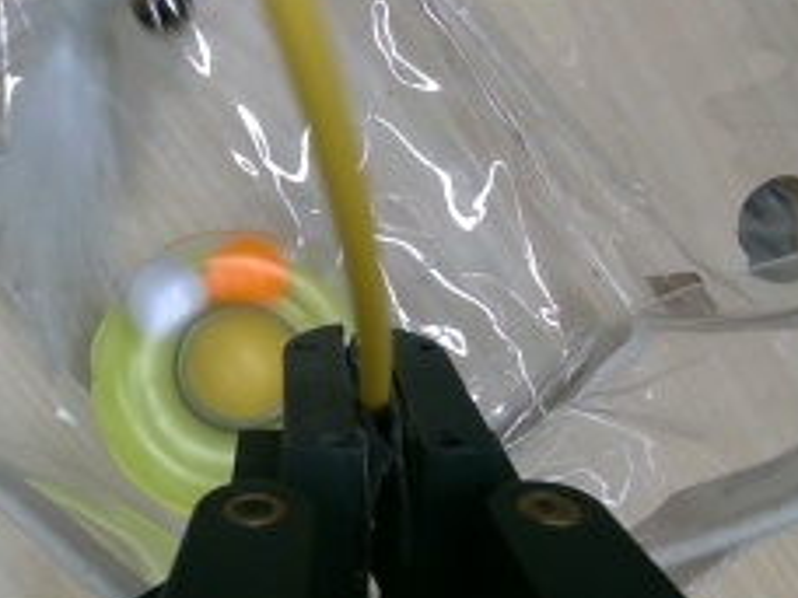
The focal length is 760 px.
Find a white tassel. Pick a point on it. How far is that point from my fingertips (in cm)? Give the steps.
Where the fingertips would meet: pixel (349, 386), depth ≈ 11.2 cm
White tassel: pixel (40, 229), depth ≈ 26.9 cm
Ahead = object depth − fingertip depth = 26.9 − 11.2 = 15.7 cm
Right of the fingertips ≈ -9.7 cm
Down from the fingertips ≈ -4.7 cm
Total distance = √(ahead² + right² + down²) = √(15.7² + (-9.7)² + (-4.7)²) = 19.0 cm
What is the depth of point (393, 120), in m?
0.30
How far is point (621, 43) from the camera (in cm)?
31.6
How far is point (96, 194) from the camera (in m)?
0.28
